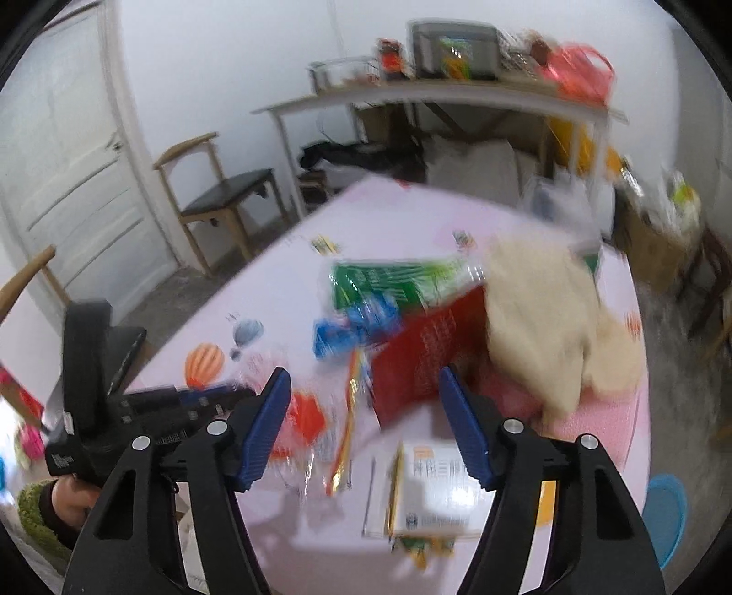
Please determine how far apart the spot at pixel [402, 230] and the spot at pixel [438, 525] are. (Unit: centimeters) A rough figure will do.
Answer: approximately 43 cm
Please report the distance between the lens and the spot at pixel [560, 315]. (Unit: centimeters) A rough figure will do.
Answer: approximately 14 cm
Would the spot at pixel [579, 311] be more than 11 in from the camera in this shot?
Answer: no
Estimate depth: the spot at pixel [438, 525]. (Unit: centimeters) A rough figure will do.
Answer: approximately 14 cm
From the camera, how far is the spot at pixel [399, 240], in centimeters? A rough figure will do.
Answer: approximately 45 cm
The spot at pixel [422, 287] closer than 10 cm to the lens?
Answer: no
